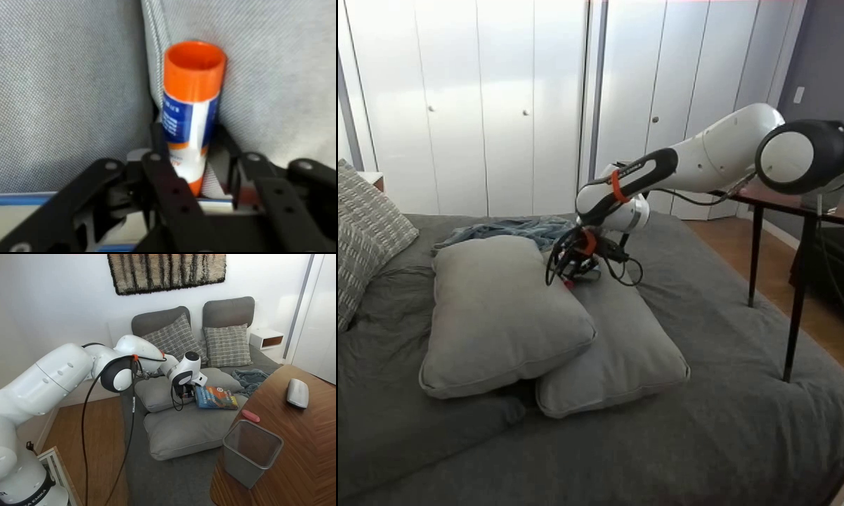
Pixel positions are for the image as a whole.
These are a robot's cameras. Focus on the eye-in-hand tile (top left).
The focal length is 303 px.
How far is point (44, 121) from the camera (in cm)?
17.7
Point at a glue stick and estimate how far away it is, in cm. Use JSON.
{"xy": [192, 119], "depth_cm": 14.1}
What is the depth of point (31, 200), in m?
0.152
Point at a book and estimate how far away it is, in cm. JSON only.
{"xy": [0, 222], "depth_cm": 14.5}
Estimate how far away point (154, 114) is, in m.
0.224
